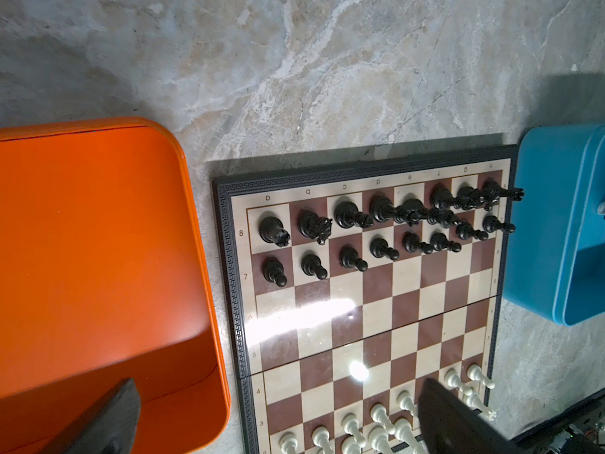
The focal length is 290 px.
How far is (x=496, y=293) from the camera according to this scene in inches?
12.99

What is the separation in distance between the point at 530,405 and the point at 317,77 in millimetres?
510

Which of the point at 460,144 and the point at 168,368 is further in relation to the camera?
the point at 460,144

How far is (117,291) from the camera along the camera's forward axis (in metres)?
0.19

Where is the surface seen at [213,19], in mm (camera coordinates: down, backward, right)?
(-124, -182, -58)

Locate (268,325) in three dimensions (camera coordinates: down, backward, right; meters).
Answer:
(0.071, -0.227, -0.027)

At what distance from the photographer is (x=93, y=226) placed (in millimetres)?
175

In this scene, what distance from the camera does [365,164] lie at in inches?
9.22

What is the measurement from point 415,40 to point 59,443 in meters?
0.30

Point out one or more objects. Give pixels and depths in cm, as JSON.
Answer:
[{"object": "orange tray", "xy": [24, 250], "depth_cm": 16.3}]

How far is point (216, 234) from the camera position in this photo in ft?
0.69

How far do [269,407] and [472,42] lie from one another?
1.121 feet

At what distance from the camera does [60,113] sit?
15.9cm

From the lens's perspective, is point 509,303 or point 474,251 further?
point 509,303

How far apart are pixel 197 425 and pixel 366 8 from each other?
301mm

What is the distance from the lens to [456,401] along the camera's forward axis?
85 mm

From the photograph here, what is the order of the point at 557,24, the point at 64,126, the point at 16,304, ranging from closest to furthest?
the point at 64,126 → the point at 16,304 → the point at 557,24

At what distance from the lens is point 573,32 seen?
31.7cm
